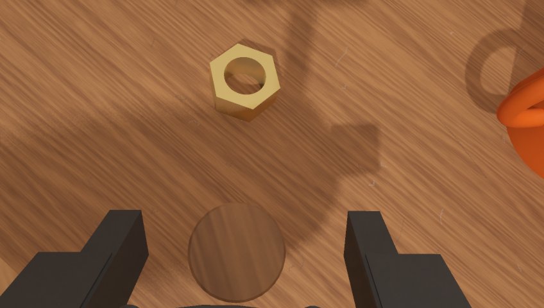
Operator: Can you tell me which is farther away, pixel [371, 126] or the cylinder at [236, 252]? Answer in a sentence.
Robot: Pixel [371, 126] lies farther out.
Operator: Camera-to-nut at [251, 67] range? Tell me briefly.
Robot: About 20.2 cm.
Operator: Is pixel [295, 39] nearer than 30 cm to the camera or not?
Robot: yep
Operator: Would pixel [188, 59] be more than 11 cm from the camera in this shot?
Robot: yep
Operator: Pixel [355, 20] or pixel [79, 104]: which one is farther away from the camera? Answer in a sentence.
Robot: It would be pixel [355, 20].
